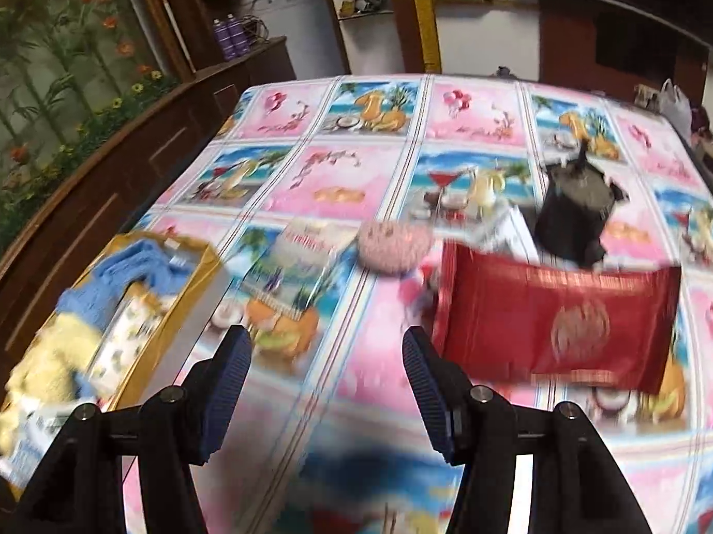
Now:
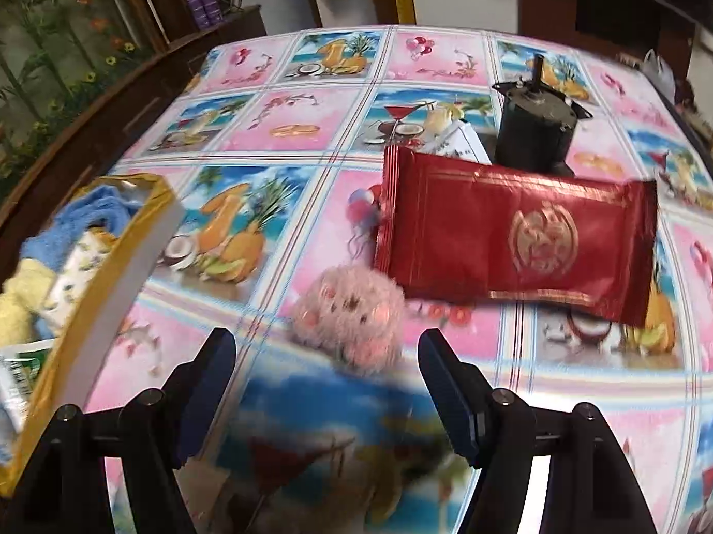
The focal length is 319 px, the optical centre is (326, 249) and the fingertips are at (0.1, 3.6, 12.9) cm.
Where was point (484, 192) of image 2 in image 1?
[533, 292]
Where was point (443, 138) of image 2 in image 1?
[492, 223]
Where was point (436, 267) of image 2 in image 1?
[486, 355]
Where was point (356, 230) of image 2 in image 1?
[407, 311]
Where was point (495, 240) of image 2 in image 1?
[539, 332]
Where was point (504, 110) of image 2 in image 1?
[549, 192]
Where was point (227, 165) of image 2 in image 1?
[272, 228]
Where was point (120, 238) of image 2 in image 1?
[170, 307]
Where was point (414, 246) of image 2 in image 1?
[467, 337]
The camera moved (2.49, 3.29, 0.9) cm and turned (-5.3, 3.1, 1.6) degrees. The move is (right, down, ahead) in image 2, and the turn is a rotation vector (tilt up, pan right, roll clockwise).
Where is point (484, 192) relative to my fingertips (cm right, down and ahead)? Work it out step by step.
In image 1: (533, 292)
Lens distortion: too large to triangulate
Depth by eye ≈ 13.8 cm
Right of the camera ≈ 7.5 cm
Down from the camera ≈ -2.8 cm
From the fingertips = (right, down, depth) − fingertips = (7.5, -2.8, 13.8) − (0.1, 3.6, 12.9) = (7.4, -6.4, 0.9) cm
Is that point where the fingertips would close? no
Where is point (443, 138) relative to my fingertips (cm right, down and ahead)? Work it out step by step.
In image 1: (492, 223)
Lens distortion: too large to triangulate
Depth by eye ≈ 18.5 cm
Right of the camera ≈ 7.4 cm
Down from the camera ≈ -7.1 cm
From the fingertips = (right, down, depth) − fingertips = (7.4, -7.1, 18.5) − (0.1, 3.6, 12.9) = (7.3, -10.7, 5.6) cm
Is that point where the fingertips would close? no
